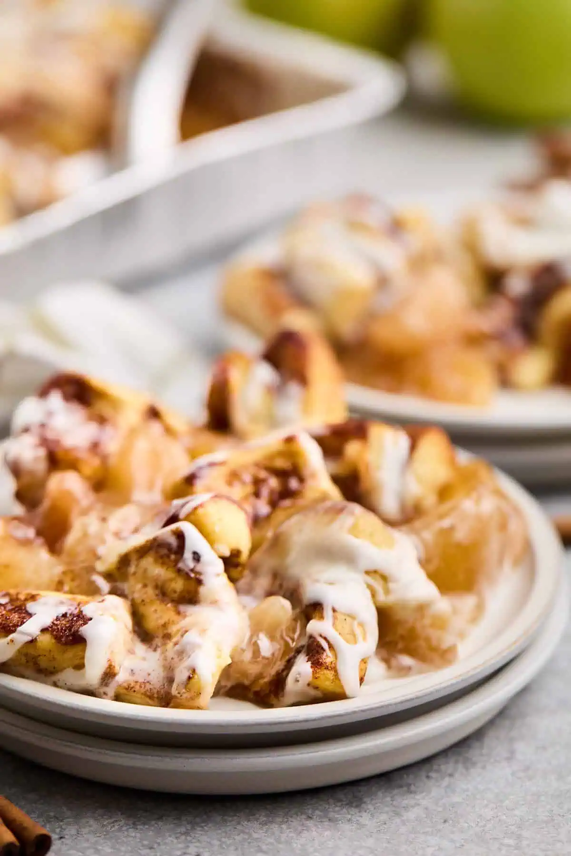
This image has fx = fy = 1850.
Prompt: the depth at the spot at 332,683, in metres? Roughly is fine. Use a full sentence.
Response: Measured from the camera, the spot at 332,683 is 0.50 m away.

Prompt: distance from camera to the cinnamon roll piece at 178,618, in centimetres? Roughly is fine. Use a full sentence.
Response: In camera coordinates, the cinnamon roll piece at 178,618 has a depth of 50 cm.

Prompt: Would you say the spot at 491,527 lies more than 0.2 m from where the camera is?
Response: yep

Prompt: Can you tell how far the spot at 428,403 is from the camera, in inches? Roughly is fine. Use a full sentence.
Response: The estimated depth of the spot at 428,403 from the camera is 28 in.

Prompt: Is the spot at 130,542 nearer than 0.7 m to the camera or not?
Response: yep

